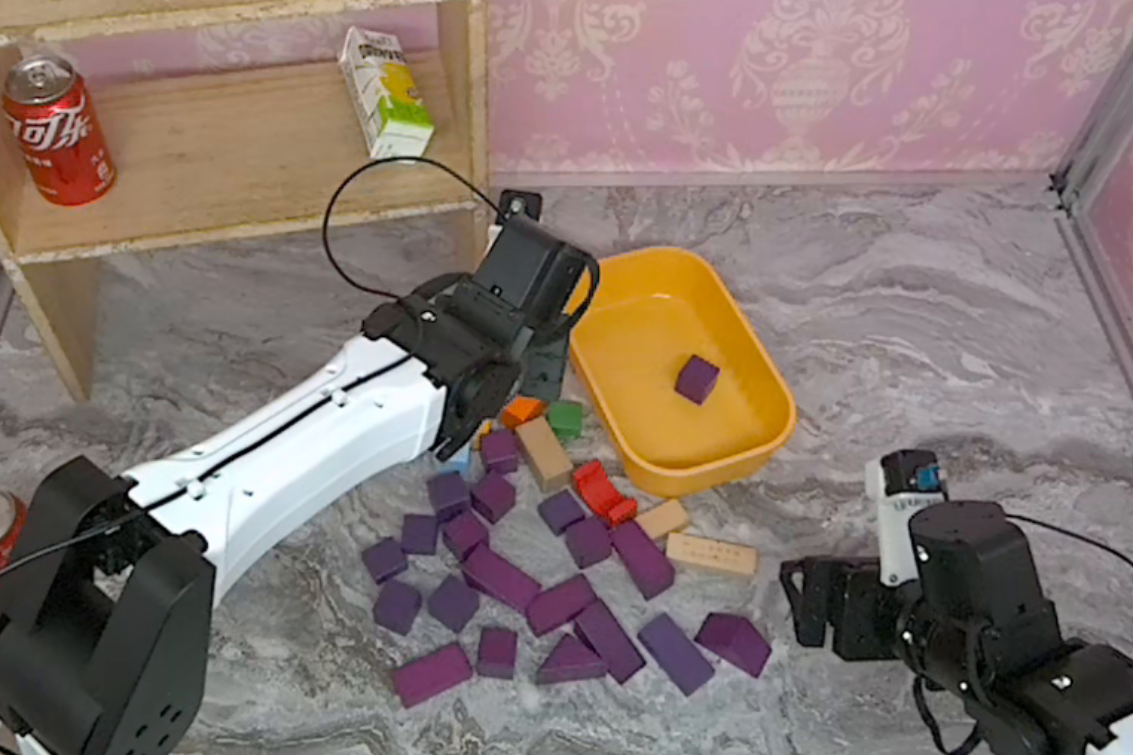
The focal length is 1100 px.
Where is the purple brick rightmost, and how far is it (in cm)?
(735, 639), 88.0 cm
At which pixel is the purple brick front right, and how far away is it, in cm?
(684, 663), 88.7 cm
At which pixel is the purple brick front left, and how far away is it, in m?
(415, 679), 0.881 m
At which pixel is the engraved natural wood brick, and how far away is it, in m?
(681, 550), 0.941 m
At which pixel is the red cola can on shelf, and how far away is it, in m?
(54, 119), 0.839 m
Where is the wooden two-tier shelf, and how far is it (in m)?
(124, 54), 1.145 m
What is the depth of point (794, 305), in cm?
112.2
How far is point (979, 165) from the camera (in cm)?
126.9
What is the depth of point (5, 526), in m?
0.850
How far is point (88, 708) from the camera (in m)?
0.478
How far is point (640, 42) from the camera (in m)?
1.115
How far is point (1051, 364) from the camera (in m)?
1.076
